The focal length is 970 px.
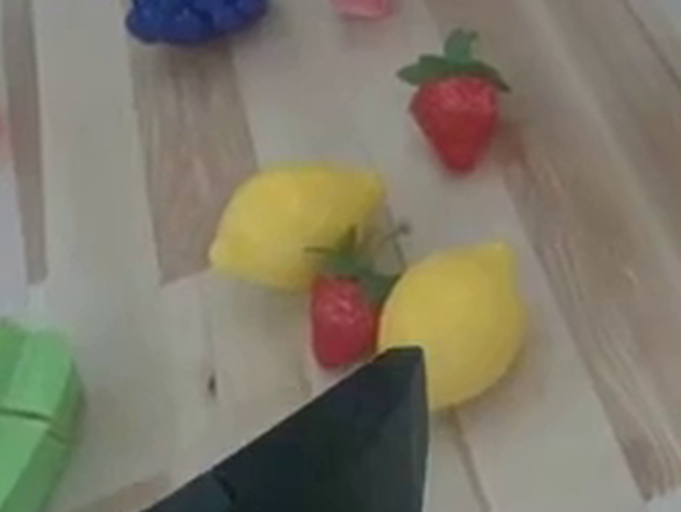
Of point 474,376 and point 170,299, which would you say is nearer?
point 474,376

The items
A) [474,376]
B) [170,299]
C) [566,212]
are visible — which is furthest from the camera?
[170,299]

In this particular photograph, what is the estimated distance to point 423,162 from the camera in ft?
1.228

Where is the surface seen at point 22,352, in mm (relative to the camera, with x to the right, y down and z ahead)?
(-101, 31, 348)

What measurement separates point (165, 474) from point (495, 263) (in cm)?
13.2

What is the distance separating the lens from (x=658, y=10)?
0.374m

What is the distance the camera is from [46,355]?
34.9cm

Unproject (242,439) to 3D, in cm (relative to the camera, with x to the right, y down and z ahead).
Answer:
(-3.0, 6.0, 33.8)

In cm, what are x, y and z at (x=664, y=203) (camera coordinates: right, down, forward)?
(11.4, -1.8, 32.7)

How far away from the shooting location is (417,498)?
9.9 centimetres

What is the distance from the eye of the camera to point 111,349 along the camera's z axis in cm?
37.8

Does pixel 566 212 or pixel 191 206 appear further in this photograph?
pixel 191 206

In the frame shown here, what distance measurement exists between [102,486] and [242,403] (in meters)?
0.052

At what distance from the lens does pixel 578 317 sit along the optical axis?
1.036 feet

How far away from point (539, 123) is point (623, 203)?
5.1cm

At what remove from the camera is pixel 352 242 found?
0.340 metres

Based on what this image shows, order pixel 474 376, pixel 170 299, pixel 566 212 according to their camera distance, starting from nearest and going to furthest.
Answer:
pixel 474 376
pixel 566 212
pixel 170 299

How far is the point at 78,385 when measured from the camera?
1.182ft

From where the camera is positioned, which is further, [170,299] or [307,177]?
[170,299]

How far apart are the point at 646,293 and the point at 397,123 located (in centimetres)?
12.8

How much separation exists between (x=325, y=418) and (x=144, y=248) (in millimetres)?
320

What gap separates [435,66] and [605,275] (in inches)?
3.92

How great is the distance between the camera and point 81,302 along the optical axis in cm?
39.5
